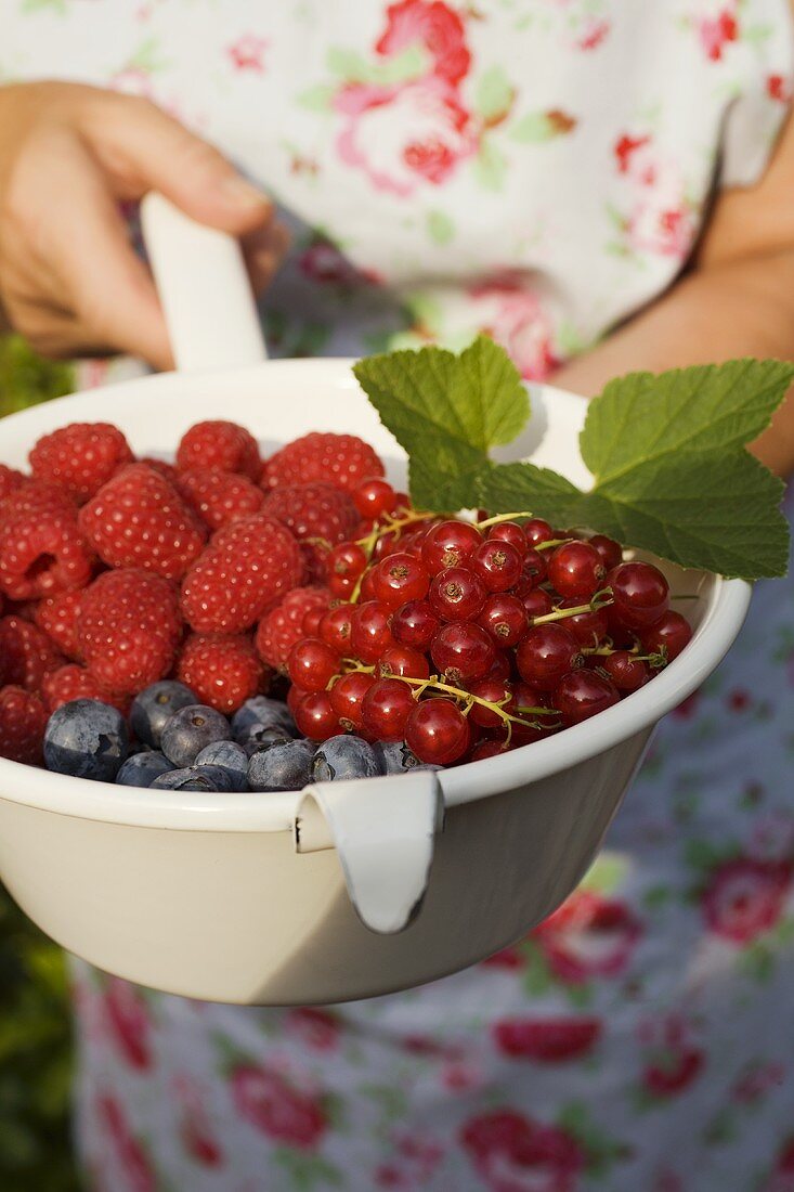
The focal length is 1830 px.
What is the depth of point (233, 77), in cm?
47.1
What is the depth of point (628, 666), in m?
0.31
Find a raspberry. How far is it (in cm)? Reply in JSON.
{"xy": [129, 629], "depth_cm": 33.0}
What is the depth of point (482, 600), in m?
0.32
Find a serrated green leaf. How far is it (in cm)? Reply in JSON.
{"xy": [446, 414], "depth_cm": 35.8}
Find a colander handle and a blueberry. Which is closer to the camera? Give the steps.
Colander handle: at (200, 290), depth ≈ 40.3 cm
Blueberry: at (86, 740), depth ≈ 31.1 cm
Depths: 31.1 < 40.3
Answer: blueberry
